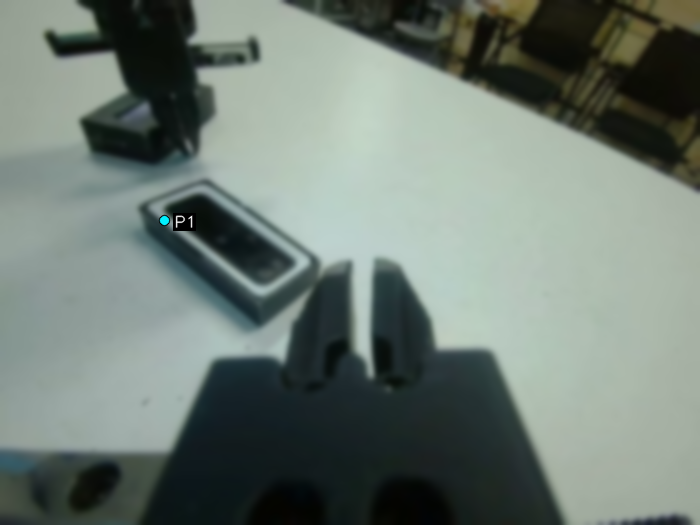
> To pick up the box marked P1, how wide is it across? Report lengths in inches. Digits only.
2.1
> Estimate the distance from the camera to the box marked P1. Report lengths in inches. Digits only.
7.6
